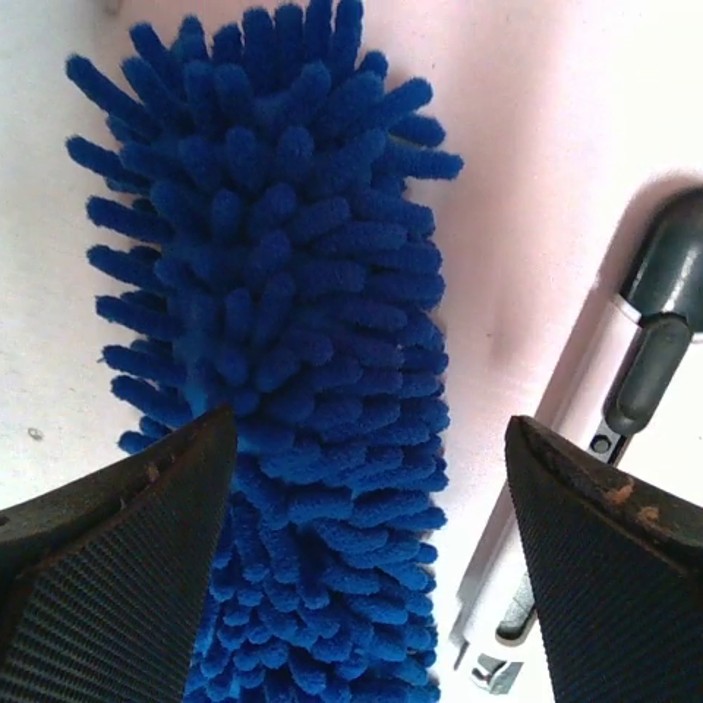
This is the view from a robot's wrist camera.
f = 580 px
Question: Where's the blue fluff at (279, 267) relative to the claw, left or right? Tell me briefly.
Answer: Left.

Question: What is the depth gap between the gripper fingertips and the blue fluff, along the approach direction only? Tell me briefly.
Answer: About 2.0 centimeters, forward only.

